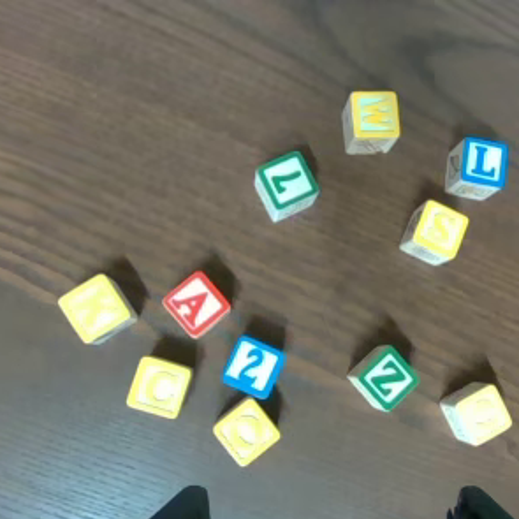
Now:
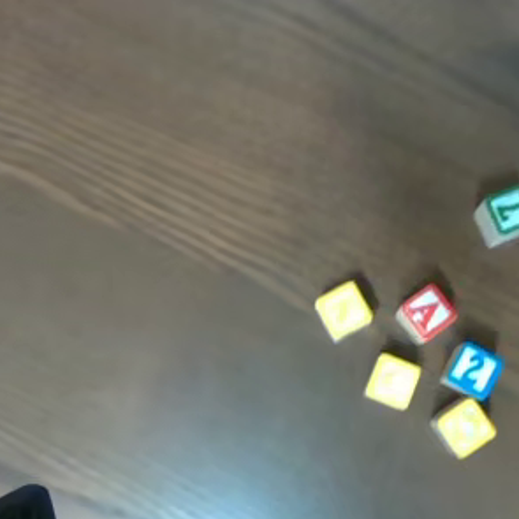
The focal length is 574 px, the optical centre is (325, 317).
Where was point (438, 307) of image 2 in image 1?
[208, 297]
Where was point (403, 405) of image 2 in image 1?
[173, 412]
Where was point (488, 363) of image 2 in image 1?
[268, 357]
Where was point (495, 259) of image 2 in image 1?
[280, 234]
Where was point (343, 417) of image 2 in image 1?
[107, 431]
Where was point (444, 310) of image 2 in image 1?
[214, 301]
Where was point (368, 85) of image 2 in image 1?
[123, 31]
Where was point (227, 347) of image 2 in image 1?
out of view
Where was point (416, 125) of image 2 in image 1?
[183, 81]
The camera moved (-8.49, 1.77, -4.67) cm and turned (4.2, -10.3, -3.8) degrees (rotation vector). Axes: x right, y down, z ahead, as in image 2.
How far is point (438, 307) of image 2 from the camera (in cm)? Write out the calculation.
Same point in image 1: (208, 297)
Lens distortion: small
Corrected for the turn = (208, 297) rotated by (-4.2, 10.3, 3.8) degrees = (313, 335)
Disparity in x = 313 − 438 = -125 px
Pixels from centre = 313 − 325 = -12 px
Depth = (focal length × move right − pixels from centre × move ahead) / disparity = (574 × (-8.49) − (-12) × (-4.67)) / (-125) = (-4873.26 − 56.04) / (-125) = -4929.3 / (-125) = 39.4 cm
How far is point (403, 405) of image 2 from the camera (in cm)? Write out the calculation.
Same point in image 1: (173, 412)
Lens distortion: small
Corrected for the turn = (173, 412) rotated by (-4.2, 10.3, 3.8) degrees = (271, 445)
Disparity in x = 271 − 403 = -132 px
Pixels from centre = 271 − 325 = -54 px
Depth = (focal length × move right − pixels from centre × move ahead) / disparity = (574 × (-8.49) − (-54) × (-4.67)) / (-132) = (-4873.26 − 252.18) / (-132) = -5125.44 / (-132) = 38.8 cm
